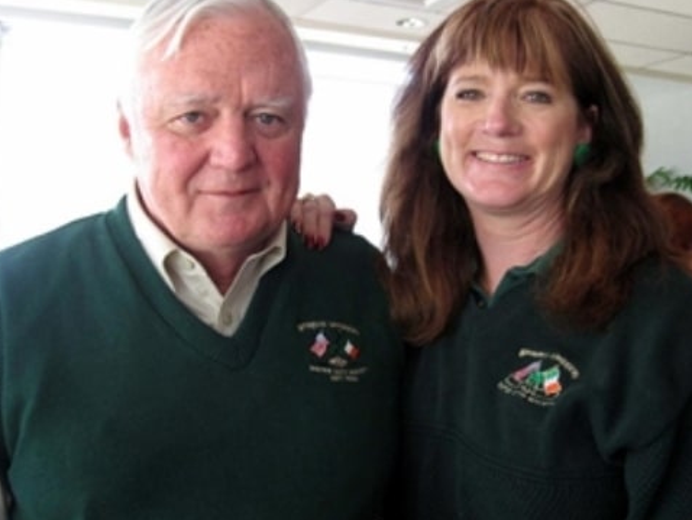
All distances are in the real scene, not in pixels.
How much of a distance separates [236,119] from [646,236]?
648 mm

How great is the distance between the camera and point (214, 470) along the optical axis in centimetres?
108

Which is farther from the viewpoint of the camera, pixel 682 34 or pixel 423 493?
pixel 682 34

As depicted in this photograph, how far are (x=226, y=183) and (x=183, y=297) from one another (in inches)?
7.0

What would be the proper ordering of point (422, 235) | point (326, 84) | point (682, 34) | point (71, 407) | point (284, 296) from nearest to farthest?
point (71, 407)
point (284, 296)
point (422, 235)
point (682, 34)
point (326, 84)

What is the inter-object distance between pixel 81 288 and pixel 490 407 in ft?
2.03

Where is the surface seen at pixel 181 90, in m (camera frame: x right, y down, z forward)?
(-0.22, -0.23, 1.12)

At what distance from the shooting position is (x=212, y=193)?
115 centimetres

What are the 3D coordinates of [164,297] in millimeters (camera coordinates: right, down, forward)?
(-254, 53, 1139)

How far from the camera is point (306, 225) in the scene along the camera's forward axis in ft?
4.58

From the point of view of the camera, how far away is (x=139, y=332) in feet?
3.63

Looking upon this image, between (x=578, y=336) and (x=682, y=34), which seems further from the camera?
(x=682, y=34)

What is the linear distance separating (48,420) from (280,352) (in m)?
0.33

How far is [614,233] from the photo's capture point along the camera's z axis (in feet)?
4.21

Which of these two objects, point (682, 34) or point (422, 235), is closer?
point (422, 235)

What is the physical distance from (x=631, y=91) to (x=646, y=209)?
0.66 ft

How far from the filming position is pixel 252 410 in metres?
1.12

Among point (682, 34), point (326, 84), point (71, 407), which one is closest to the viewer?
point (71, 407)

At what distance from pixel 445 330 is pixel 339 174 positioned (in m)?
5.69

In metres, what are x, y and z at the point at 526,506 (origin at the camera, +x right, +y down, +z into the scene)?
(0.25, 0.34, 1.15)

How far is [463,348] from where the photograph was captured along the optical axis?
1321 millimetres

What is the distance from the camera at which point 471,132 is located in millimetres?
1342

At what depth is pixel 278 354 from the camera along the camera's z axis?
118 centimetres
